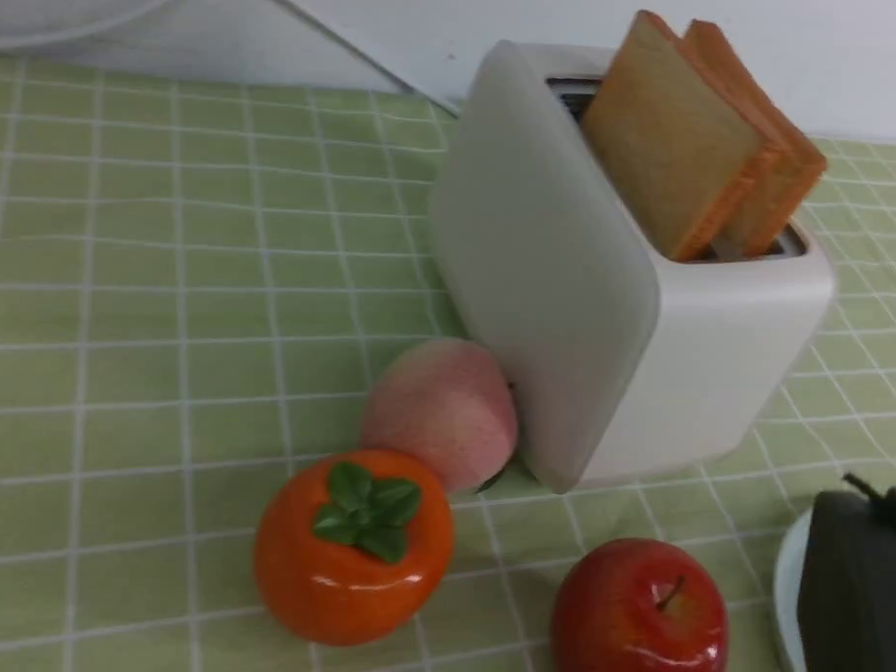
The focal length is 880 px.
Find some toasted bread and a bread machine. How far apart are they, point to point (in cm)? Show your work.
Toasted bread: pixel (678, 178), depth ≈ 40.2 cm
Bread machine: pixel (638, 358), depth ≈ 38.3 cm
Offset across the image ≈ 8.4 cm
Depth offset = 40.2 - 38.3 = 1.9 cm
Distance = sqrt(offset across the image^2 + depth offset^2) = sqrt(8.4^2 + 1.9^2) = 8.6 cm
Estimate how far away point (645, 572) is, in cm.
37.9
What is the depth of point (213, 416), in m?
0.455
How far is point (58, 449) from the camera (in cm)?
41.8
